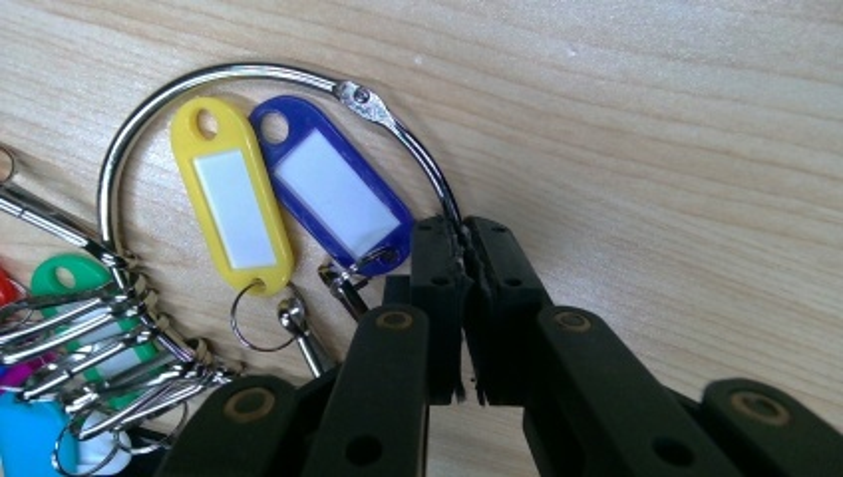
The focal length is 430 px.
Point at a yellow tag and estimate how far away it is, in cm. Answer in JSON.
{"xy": [217, 154], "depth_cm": 9.6}
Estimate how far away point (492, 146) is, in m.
0.099
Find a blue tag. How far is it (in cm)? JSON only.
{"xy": [335, 193], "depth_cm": 10.1}
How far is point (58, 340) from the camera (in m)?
0.108
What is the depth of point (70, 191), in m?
0.105
